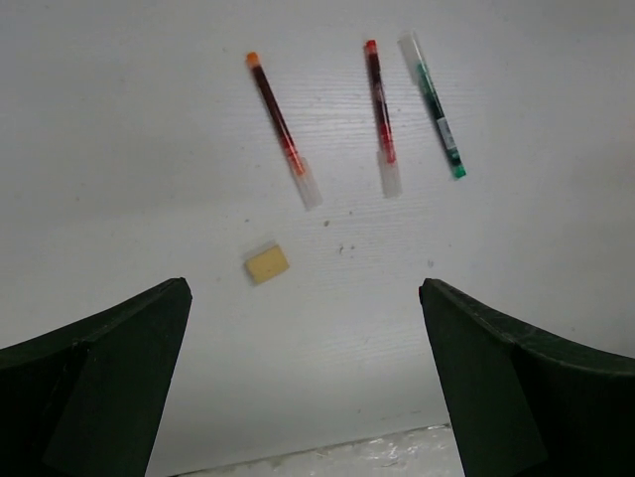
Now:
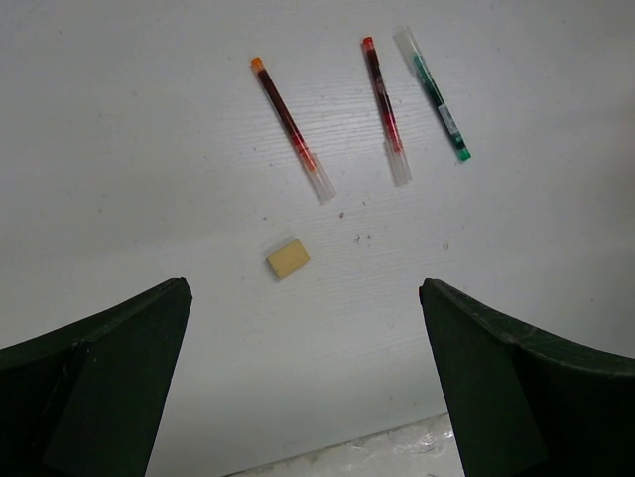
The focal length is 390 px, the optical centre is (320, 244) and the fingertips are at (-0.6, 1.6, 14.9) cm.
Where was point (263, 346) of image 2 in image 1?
[235, 349]
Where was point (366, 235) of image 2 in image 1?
[350, 245]
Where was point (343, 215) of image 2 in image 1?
[328, 223]
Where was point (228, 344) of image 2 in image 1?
[200, 344]
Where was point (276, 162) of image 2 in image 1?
[263, 163]
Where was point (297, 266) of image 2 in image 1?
[275, 272]
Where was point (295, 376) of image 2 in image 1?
[265, 381]
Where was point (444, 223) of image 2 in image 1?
[432, 239]
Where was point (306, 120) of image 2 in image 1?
[298, 122]
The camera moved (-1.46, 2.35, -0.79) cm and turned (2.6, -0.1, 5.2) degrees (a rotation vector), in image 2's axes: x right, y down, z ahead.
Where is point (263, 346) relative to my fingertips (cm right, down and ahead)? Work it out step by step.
Match in image 1: (235, 349)
Lens distortion: small
Corrected for the turn = (235, 349) rotated by (-2.6, 0.1, -5.2) degrees = (245, 376)
Disparity in y = 376 - 346 = 30 px
Pixels from centre = 376 - 244 = 132 px
Depth = (focal length * move down - pixels from centre * move ahead) / disparity = (390 * 2.35 - 132 * (-0.79)) / 30 = (916.5 - (-104.28)) / 30 = 1020.78 / 30 = 34.0 cm
Right of the camera = (x - centre x) * depth / focal length = (263 - 320) * 34.0 / 390 = -5.0 cm
Down from the camera = (y - centre y) * depth / focal length = (346 - 244) * 34.0 / 390 = 8.9 cm
From the fingertips = (right, down, depth) - fingertips = (-5.0, 8.9, 34.0) - (-0.6, 1.6, 14.9) = (-4.4, 7.3, 19.1) cm
Between the fingers? no
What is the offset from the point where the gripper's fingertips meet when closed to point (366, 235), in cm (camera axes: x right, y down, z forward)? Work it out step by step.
Match in image 1: (350, 245)
Lens distortion: small
Corrected for the turn = (350, 245) rotated by (-2.6, 0.1, -5.2) degrees = (351, 260)
Disparity in y = 260 - 235 = 25 px
Pixels from centre = 260 - 244 = 16 px
Depth = (focal length * move down - pixels from centre * move ahead) / disparity = (390 * 2.35 - 16 * (-0.79)) / 25 = (916.5 - (-12.64)) / 25 = 929.14 / 25 = 37.2 cm
Right of the camera = (x - centre x) * depth / focal length = (366 - 320) * 37.2 / 390 = 4.4 cm
Down from the camera = (y - centre y) * depth / focal length = (235 - 244) * 37.2 / 390 = -0.9 cm
From the fingertips = (right, down, depth) - fingertips = (4.4, -0.9, 37.2) - (-0.6, 1.6, 14.9) = (5.0, -2.5, 22.3) cm
Between the fingers? no
